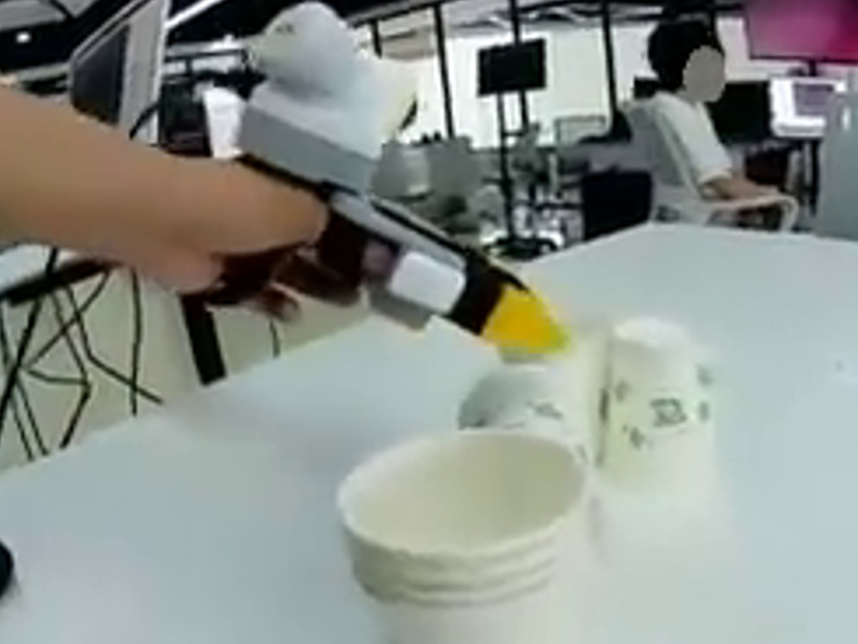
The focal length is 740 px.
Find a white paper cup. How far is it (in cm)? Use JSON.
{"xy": [656, 446], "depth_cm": 38.2}
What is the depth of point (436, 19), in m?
4.963
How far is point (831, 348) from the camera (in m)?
0.582
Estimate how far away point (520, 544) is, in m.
0.186
